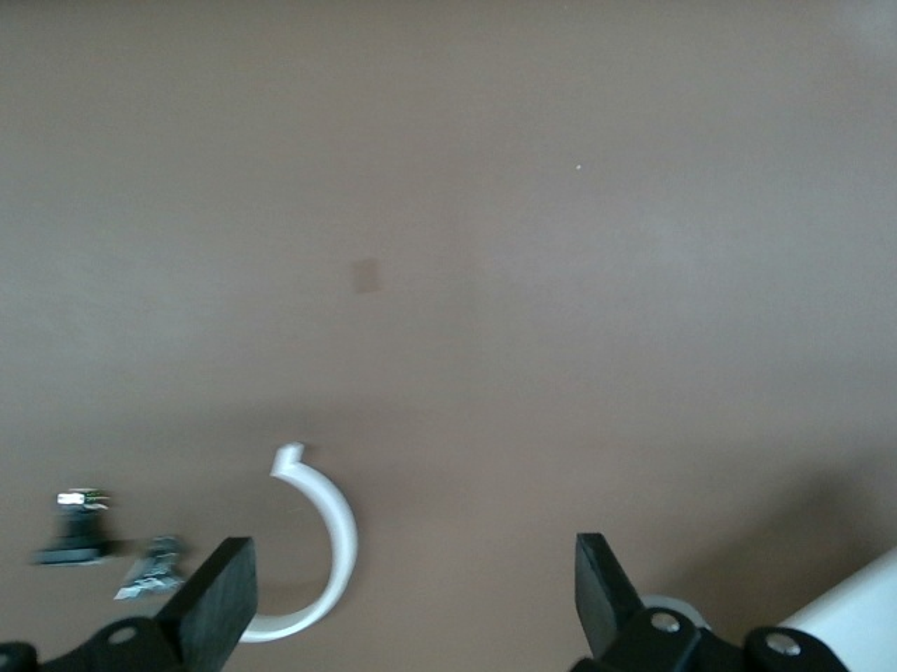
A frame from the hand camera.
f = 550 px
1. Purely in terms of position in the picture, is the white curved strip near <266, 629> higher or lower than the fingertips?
lower
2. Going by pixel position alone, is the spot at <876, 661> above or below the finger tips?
below
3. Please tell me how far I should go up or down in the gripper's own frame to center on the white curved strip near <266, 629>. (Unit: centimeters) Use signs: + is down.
22.3
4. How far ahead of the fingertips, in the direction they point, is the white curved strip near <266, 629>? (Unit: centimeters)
30.1
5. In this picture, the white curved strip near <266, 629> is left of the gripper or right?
left
